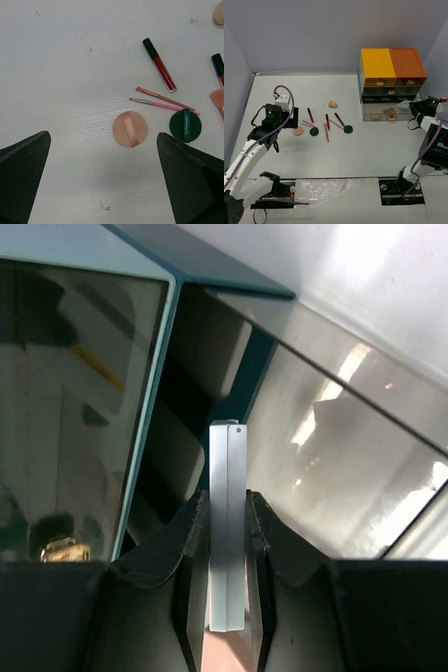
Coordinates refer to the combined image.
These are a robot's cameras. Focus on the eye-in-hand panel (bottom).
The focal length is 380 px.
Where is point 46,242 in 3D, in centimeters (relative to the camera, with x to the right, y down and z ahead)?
(-6.4, -7.3, 13.6)

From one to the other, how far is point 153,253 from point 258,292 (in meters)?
0.054

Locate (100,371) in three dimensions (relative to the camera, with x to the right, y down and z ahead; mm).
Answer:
(-52, -32, 160)

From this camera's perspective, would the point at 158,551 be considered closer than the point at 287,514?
Yes

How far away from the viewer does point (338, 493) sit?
214 millimetres

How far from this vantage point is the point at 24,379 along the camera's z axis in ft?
0.460

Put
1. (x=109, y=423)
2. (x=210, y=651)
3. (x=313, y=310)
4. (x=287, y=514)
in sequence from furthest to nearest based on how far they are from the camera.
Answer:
(x=210, y=651), (x=287, y=514), (x=313, y=310), (x=109, y=423)

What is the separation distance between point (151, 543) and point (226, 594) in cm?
5.3

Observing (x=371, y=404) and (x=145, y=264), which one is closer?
(x=145, y=264)

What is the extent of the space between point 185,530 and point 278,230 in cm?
18.8

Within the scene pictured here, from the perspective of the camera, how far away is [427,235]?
158 millimetres

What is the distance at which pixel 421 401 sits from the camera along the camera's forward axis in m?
0.171

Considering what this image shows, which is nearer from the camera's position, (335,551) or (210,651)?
(335,551)

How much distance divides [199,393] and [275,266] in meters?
0.108

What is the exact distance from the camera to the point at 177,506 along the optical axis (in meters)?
0.346

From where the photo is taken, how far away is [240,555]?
0.133 meters

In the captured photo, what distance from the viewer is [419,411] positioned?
0.173 metres

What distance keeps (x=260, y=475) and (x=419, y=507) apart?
0.342 ft

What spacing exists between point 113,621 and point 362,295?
0.188 m

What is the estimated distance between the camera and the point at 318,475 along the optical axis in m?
0.222

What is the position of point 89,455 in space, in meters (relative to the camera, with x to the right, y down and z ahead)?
(-0.066, 0.004, 0.188)

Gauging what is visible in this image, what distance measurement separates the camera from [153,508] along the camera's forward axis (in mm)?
380

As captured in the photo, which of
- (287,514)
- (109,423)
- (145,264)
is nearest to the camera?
(145,264)
